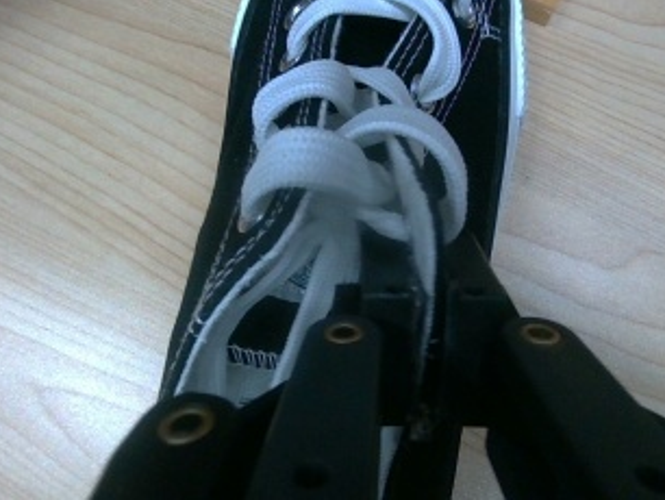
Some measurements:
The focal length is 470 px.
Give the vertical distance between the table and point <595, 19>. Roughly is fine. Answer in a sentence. Its height is 0 centimetres.
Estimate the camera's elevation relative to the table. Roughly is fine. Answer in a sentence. It's 15 centimetres up.
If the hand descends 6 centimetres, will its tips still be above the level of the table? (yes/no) no
